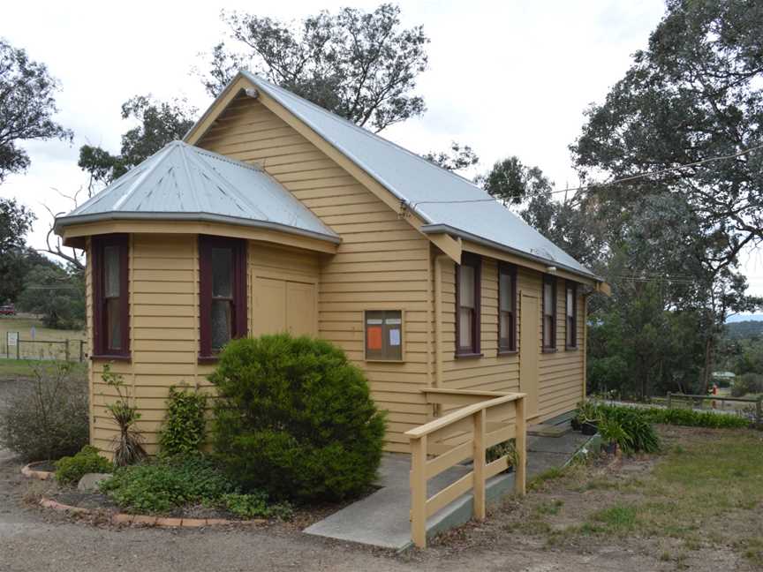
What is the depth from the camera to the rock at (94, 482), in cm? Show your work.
Edges: (77, 488), (111, 474)
Real size parallel to the image plane: about 42.3 cm
Size in the image = sqrt((111 - 77)^2 + (488 - 474)^2) = 37 px
Focal length: about 680 px
Depth = focal length * real size / size in the image = 680 * 42.3 / 37 = 777.4 cm
